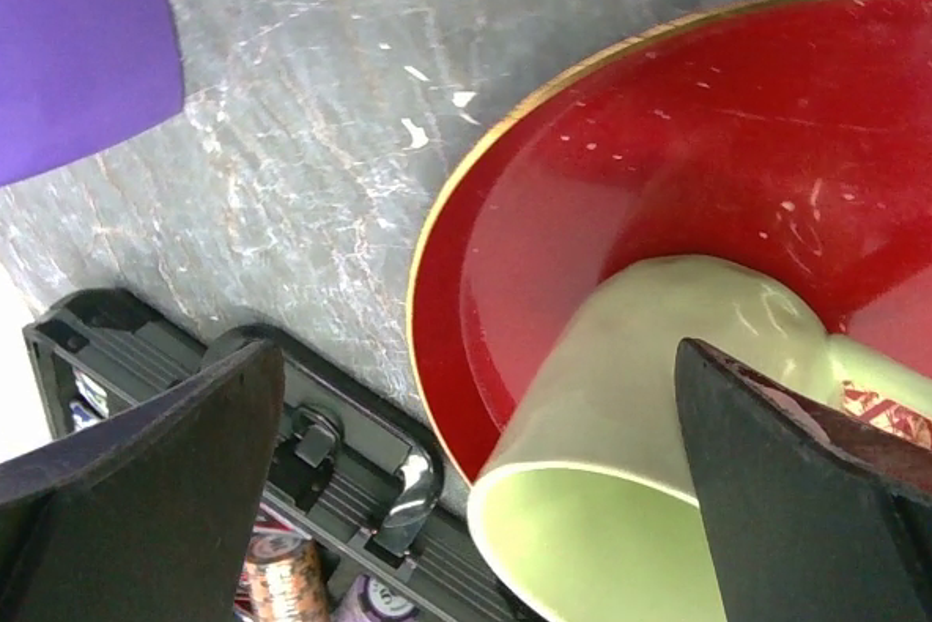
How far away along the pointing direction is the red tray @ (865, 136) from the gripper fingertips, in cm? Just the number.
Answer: 4.9
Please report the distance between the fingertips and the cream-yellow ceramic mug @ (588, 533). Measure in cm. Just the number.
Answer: 8.8
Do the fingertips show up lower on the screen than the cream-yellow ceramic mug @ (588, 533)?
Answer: no
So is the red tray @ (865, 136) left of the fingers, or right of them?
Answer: right
